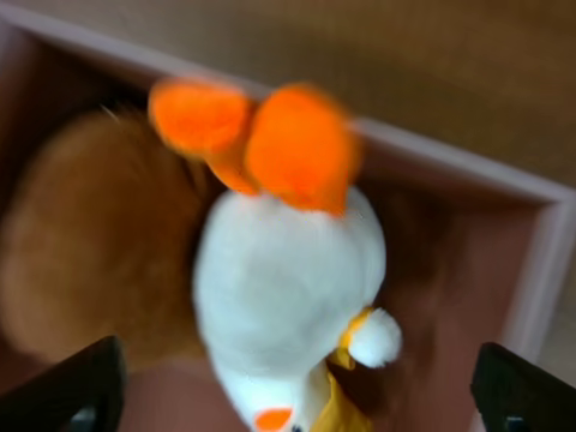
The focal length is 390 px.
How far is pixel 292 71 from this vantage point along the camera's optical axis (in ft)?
0.684

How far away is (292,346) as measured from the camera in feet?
0.455

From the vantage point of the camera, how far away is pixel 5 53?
128 mm

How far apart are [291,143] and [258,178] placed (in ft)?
0.047

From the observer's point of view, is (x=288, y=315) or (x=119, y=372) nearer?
(x=119, y=372)

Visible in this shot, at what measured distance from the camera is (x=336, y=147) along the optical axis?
0.369ft

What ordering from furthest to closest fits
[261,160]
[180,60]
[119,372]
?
[180,60], [261,160], [119,372]

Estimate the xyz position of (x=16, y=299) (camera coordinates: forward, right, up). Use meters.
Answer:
(0.136, -0.092, -0.028)

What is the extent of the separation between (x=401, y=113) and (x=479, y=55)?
51 millimetres

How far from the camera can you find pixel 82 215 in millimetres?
136

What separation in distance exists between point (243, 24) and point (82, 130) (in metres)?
0.116

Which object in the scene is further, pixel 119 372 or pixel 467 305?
pixel 467 305

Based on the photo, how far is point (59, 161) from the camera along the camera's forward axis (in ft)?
0.441

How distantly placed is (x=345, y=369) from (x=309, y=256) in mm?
95

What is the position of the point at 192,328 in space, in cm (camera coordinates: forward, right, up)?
(16.1, -3.9, -4.6)

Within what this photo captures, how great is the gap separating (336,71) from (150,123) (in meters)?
0.107

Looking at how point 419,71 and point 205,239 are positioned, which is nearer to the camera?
point 205,239

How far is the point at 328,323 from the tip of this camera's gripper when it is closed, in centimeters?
4.3

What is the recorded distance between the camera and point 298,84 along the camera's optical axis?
20.8cm

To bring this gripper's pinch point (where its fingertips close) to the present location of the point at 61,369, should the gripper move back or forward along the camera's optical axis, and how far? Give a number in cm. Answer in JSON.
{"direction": "back", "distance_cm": 2.0}

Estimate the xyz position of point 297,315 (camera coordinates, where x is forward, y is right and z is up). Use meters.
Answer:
(0.134, 0.003, -0.034)

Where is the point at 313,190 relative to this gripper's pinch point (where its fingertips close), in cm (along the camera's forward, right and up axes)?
(2.0, 0.3, 4.2)

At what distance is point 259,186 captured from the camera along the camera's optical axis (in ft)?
0.418

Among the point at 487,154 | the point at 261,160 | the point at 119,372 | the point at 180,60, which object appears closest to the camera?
the point at 119,372

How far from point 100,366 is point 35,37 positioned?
0.365 feet

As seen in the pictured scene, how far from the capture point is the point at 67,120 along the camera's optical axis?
14.3cm

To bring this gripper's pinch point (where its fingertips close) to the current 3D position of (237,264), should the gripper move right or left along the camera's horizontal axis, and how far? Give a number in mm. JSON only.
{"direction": "left", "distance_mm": 22}
